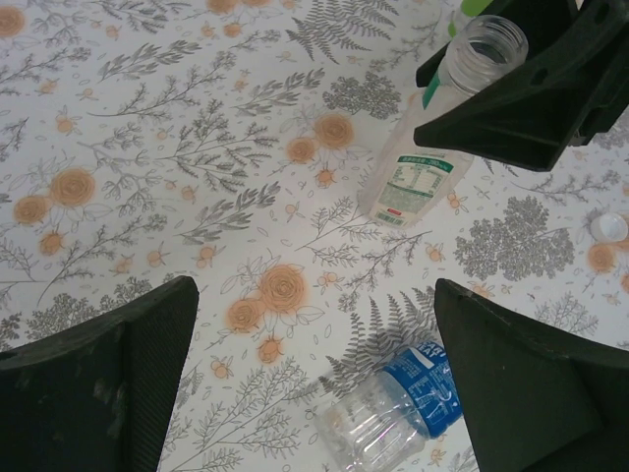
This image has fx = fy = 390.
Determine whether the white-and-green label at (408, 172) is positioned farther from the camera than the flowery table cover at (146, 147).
no

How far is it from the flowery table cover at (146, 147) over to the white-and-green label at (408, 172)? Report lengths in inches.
10.1 inches

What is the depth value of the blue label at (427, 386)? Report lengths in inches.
11.4 inches

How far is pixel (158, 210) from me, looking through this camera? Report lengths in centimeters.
36.5 centimeters

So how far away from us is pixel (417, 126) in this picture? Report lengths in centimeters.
26.0 centimeters

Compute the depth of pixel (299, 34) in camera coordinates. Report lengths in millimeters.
430 millimeters

